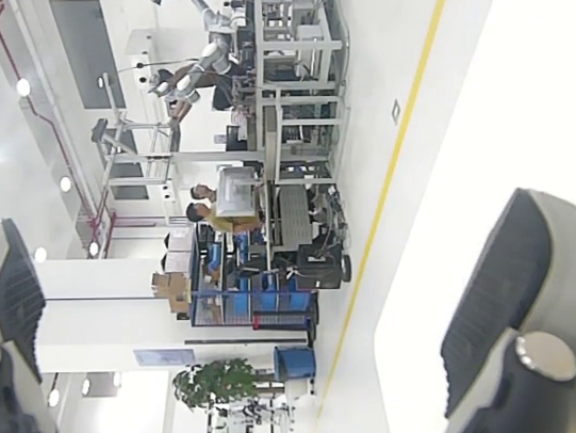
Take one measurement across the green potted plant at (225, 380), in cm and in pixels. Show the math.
Physical span ≈ 107.6 cm
Opposite edges: (174, 390), (254, 376)
Apparent span = √((254 - 174)² + (390 - 376)²) = 81 px
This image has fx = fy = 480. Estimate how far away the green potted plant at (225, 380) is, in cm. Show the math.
Distance = focal length · physical span / apparent span = 480 · 107.6 / 81 = 637.6 cm
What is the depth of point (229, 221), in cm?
474.2
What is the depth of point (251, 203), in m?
4.741
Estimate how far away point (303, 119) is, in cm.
456.2
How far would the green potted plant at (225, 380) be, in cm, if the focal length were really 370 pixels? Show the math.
Distance = focal length · physical span / apparent span = 370 · 107.6 / 81 = 491.5 cm
